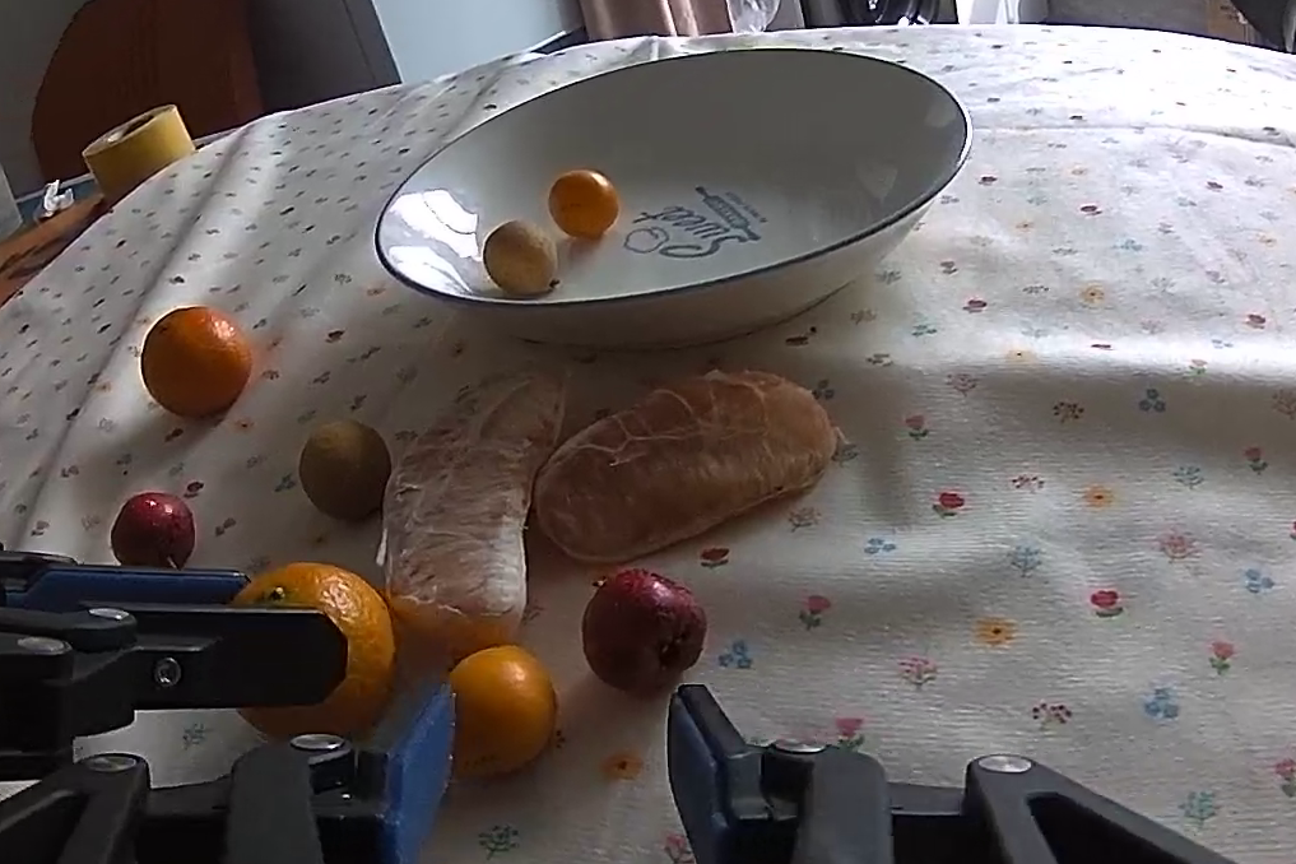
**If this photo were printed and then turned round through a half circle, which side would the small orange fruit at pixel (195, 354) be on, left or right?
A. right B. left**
A

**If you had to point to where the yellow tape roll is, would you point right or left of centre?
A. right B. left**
B

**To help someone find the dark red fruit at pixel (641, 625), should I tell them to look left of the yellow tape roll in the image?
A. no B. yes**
A

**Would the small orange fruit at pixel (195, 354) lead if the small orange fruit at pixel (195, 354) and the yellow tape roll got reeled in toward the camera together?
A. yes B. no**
A

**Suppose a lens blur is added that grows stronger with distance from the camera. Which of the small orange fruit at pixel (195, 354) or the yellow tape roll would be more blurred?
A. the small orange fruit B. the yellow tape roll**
B

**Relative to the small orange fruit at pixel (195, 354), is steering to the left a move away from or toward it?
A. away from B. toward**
B

